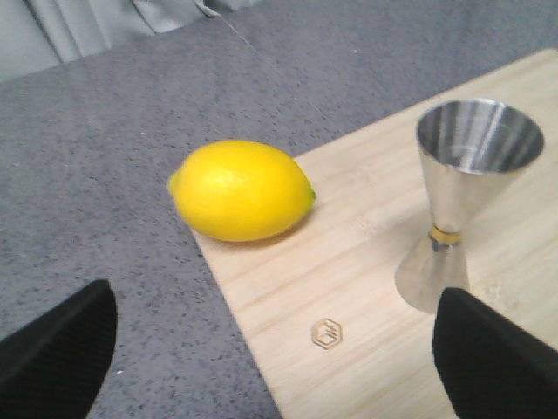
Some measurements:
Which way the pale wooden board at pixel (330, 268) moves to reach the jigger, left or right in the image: right.
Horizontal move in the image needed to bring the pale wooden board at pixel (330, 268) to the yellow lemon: left.
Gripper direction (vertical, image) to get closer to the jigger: up.
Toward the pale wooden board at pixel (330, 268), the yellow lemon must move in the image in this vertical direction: down.
